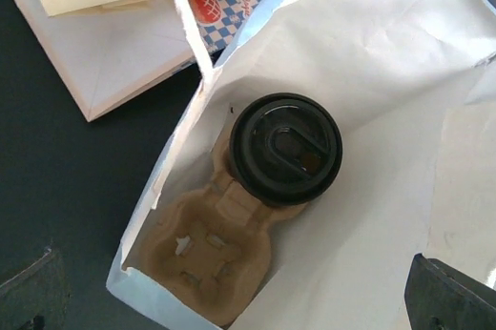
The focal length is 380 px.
Going from the black lid at (x=286, y=144) to the bag at (x=378, y=30), what are the camera-frame left/right, up/down and forward/back distances? Right by 5.5 centimetres; up by 7.6 centimetres; back by 4.6 centimetres.
Is the black lid too big across to fit between gripper fingers set to 14 centimetres? Answer yes or no. No.
